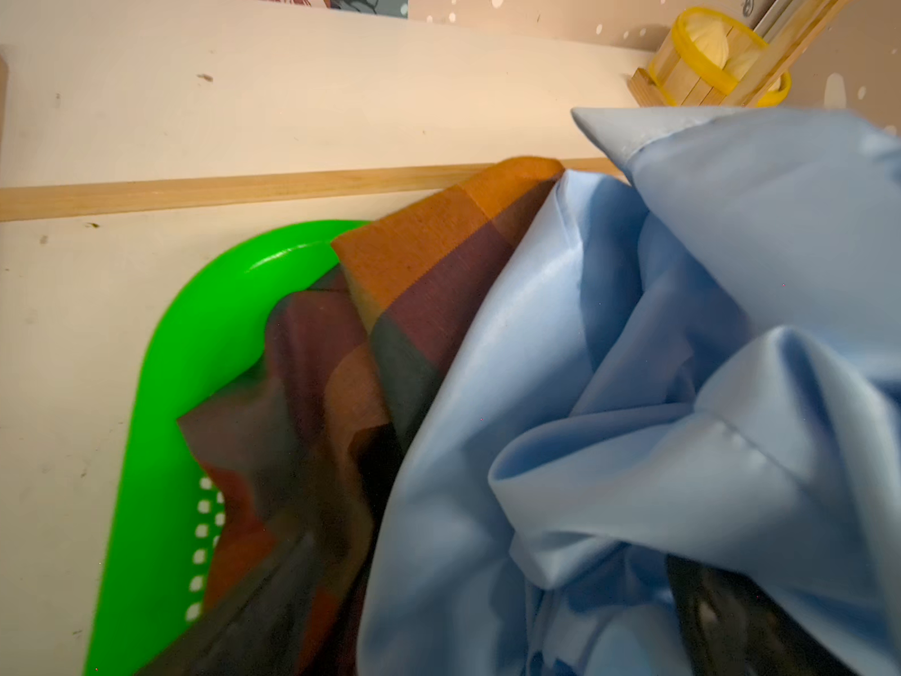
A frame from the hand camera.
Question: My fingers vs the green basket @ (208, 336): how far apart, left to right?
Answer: Left by 110 mm

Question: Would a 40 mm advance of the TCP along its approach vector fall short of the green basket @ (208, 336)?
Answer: Yes

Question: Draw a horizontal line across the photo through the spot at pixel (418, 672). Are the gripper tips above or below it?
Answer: Above

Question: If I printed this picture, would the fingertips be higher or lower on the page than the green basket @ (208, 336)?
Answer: Lower

